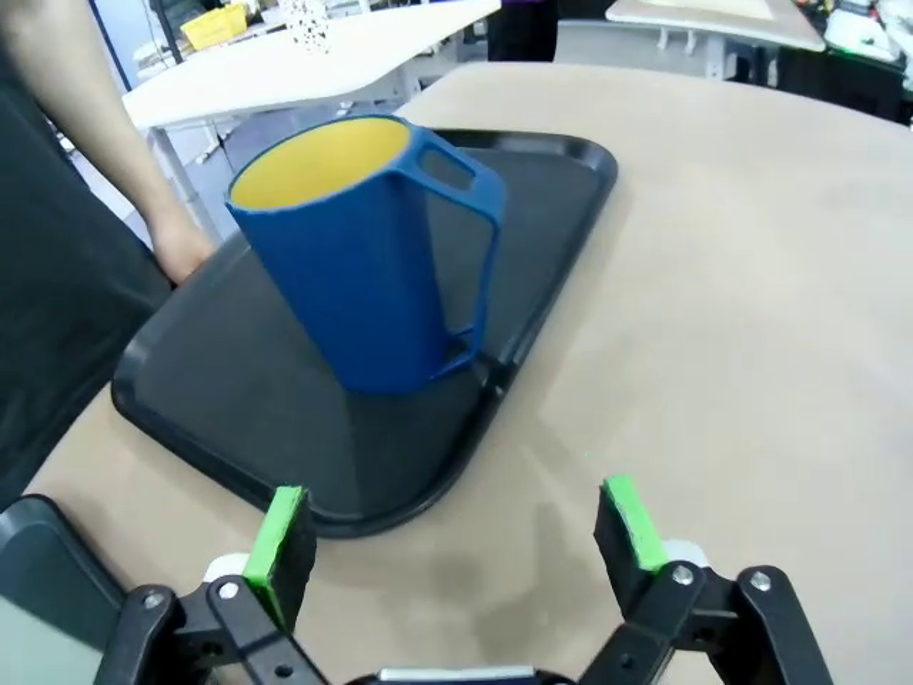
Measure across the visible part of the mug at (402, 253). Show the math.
Actual size ≈ 13.5 cm
Endpoints: (319, 124), (472, 360)
Size in pixels = √((472 - 319)² + (360 - 124)²) = 281 px
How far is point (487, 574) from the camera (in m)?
0.19
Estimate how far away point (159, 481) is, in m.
0.25
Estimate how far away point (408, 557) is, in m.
0.20
